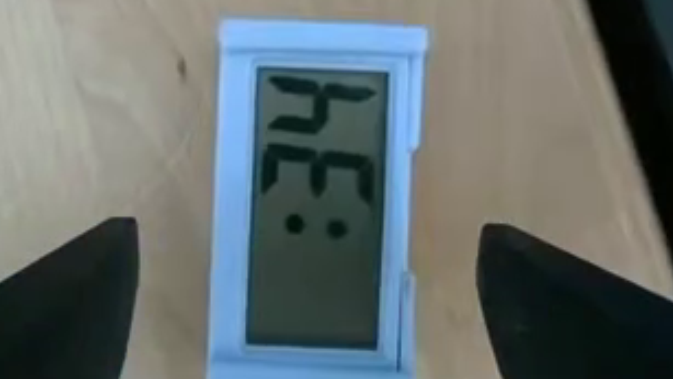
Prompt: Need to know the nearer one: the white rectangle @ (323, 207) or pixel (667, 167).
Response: white rectangle @ (323, 207)

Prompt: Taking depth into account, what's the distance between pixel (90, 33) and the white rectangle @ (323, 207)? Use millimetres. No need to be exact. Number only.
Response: 54

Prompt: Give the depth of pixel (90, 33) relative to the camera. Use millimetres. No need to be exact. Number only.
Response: 127

